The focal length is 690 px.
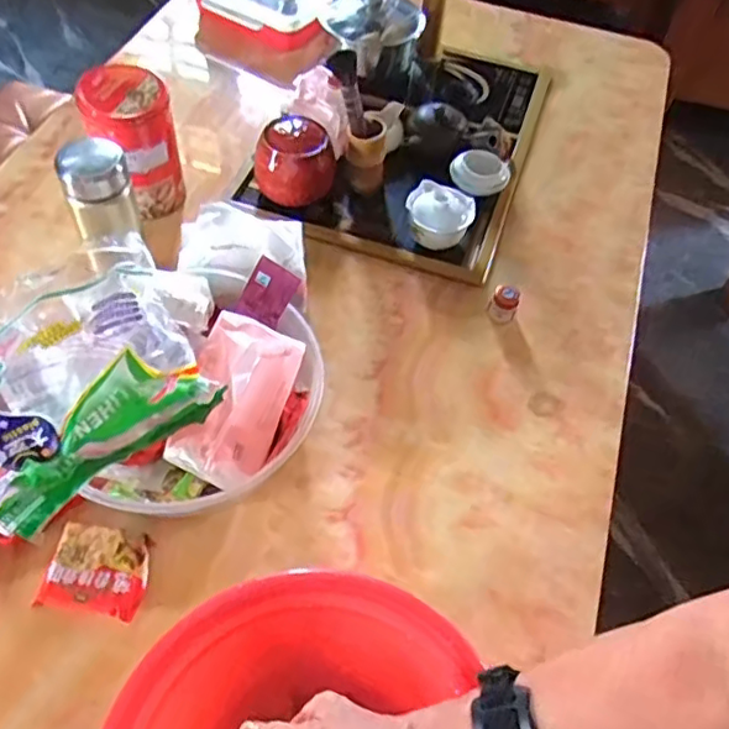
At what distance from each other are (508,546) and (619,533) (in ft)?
2.940

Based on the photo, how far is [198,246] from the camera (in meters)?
0.825

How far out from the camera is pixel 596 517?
2.480ft

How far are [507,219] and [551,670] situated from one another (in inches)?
31.91

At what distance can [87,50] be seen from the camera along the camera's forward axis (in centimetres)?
247.1

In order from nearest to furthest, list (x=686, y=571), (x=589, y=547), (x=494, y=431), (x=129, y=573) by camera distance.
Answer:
(x=129, y=573) < (x=589, y=547) < (x=494, y=431) < (x=686, y=571)

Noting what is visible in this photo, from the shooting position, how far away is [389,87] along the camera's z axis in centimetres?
139.9

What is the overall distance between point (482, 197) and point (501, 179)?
40 mm

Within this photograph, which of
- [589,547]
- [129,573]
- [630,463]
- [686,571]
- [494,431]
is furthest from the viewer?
[630,463]

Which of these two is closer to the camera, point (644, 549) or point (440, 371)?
point (440, 371)

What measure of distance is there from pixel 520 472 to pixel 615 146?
0.772m

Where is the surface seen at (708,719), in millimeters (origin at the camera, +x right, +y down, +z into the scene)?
(170, 176, 342)

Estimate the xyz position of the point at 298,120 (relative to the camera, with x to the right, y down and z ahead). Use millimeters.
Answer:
(-95, -351, 993)

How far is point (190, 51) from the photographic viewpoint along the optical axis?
1384 mm

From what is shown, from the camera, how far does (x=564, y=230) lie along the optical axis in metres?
1.094

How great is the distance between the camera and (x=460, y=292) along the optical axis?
38.17 inches

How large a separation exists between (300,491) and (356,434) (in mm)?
93

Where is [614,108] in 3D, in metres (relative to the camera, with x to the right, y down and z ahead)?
(0.502, -0.514, 1.387)

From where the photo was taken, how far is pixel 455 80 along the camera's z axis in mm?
1365

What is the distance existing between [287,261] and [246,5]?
0.722m

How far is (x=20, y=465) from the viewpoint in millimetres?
587

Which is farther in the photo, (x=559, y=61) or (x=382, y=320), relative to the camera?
(x=559, y=61)
